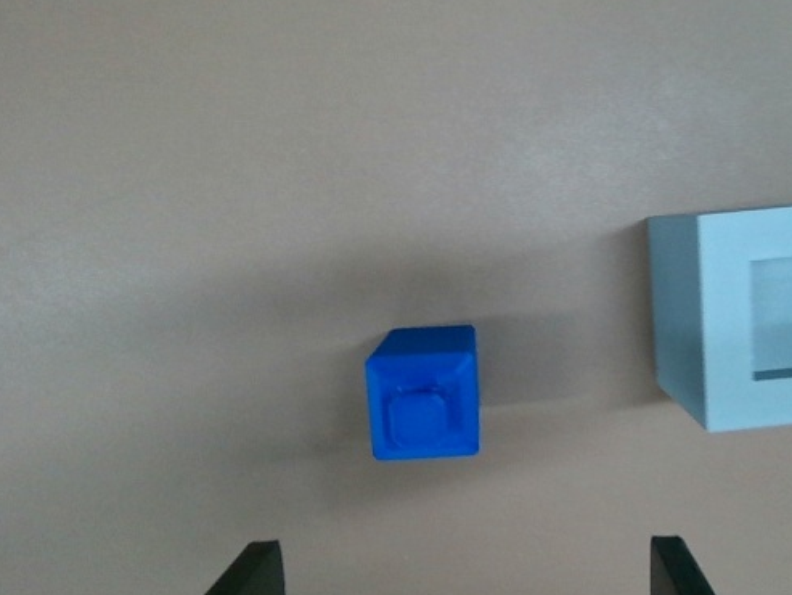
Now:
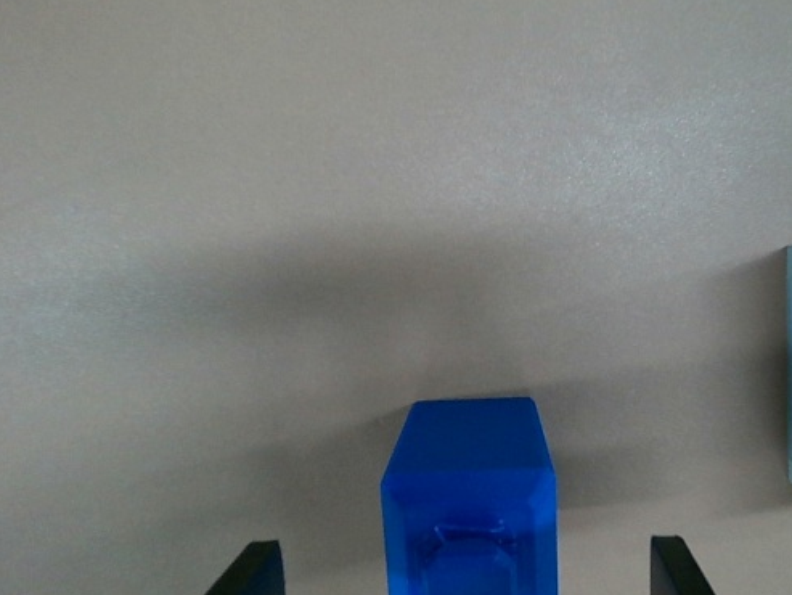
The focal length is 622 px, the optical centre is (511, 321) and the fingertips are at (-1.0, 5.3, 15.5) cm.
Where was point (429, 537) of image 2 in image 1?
[394, 392]
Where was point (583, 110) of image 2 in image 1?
[503, 125]
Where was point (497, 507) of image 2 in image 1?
[436, 374]
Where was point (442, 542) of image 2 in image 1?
[401, 393]
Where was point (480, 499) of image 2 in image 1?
[426, 371]
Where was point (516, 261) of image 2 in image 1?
[459, 230]
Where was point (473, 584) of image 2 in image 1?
[420, 415]
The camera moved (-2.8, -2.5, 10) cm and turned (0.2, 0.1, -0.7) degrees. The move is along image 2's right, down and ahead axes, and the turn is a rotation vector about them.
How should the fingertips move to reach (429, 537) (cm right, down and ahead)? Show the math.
In image 1: (394, 392)
Lens distortion: small
Corrected for the turn = (394, 392) rotated by (-0.2, -0.1, 0.7) degrees = (392, 393)
Disparity in y = 393 - 537 = -144 px
Pixels from centre = 393 - 321 = 72 px
Depth = (focal length * move down - pixels from centre * move ahead) / disparity = (622 * (-2.5) - 72 * 10) / (-144) = (-1555 - 720) / (-144) = -2275 / (-144) = 15.8 cm
Right of the camera = (x - centre x) * depth / focal length = (429 - 511) * 15.8 / 622 = -2.1 cm
Down from the camera = (y - centre y) * depth / focal length = (537 - 321) * 15.8 / 622 = 5.5 cm
Offset = (right, down, depth) - fingertips = (-2.1, 5.5, 15.8) - (-1.0, 5.3, 15.5) = (-1.1, 0.2, 0.3) cm
Would the fingertips close on that exact spot? yes
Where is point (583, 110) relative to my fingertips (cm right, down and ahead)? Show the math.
In image 1: (503, 125)
Lens distortion: small
Corrected for the turn = (503, 125) rotated by (-0.2, -0.1, 0.7) degrees = (504, 127)
Disparity in x = 504 - 583 = -79 px
Pixels from centre = 504 - 511 = -7 px
Depth = (focal length * move right - pixels from centre * move ahead) / disparity = (622 * (-2.8) - (-7) * 10) / (-79) = (-1741.6 - (-70)) / (-79) = -1671.6 / (-79) = 21.2 cm
Right of the camera = (x - centre x) * depth / focal length = (583 - 511) * 21.2 / 622 = 2.5 cm
Down from the camera = (y - centre y) * depth / focal length = (110 - 321) * 21.2 / 622 = -7.2 cm
Offset = (right, down, depth) - fingertips = (2.5, -7.2, 21.2) - (-1.0, 5.3, 15.5) = (3.5, -12.5, 5.7) cm
Would the fingertips close on that exact spot? no
